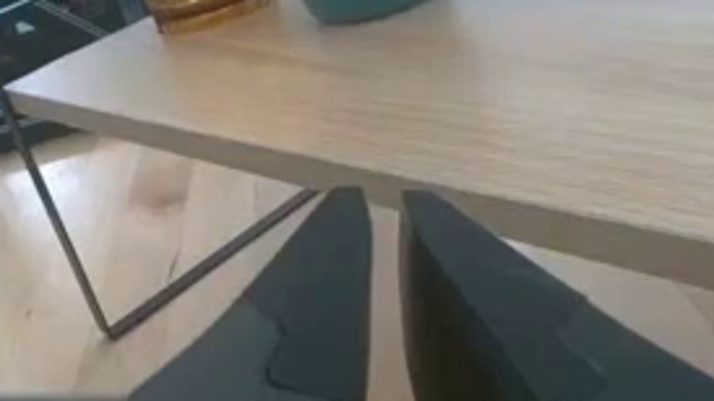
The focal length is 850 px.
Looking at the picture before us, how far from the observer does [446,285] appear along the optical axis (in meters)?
0.082

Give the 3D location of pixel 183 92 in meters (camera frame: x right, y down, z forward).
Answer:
(-0.065, -0.040, 0.304)

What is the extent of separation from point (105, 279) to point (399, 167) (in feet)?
1.017

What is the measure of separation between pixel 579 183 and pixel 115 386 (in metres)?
0.276

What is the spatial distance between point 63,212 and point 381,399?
304 mm

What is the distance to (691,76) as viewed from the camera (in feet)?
0.725

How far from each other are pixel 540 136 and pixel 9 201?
0.486 meters

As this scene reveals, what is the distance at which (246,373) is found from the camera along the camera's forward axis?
0.062 m

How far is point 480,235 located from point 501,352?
0.082 ft

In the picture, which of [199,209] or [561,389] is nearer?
[561,389]

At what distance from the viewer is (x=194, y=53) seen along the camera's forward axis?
1.130 feet

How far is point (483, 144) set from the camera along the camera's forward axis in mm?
214

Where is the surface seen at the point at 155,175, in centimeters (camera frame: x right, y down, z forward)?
(-14.3, -1.8, 57.9)

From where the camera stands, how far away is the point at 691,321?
0.353 m

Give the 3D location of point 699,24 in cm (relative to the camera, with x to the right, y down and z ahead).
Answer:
(10.1, -5.3, 25.0)

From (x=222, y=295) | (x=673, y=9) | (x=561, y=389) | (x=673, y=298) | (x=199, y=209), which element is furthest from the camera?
(x=199, y=209)

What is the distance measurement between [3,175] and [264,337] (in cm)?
63.3

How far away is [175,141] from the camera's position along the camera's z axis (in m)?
0.280

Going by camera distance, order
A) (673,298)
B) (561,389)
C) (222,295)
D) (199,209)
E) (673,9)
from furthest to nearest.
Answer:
(199,209), (222,295), (673,298), (673,9), (561,389)

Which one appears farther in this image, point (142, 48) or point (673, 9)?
point (142, 48)

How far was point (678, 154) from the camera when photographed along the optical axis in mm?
189

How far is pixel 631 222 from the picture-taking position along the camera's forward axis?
0.170 meters

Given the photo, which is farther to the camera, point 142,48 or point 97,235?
point 97,235
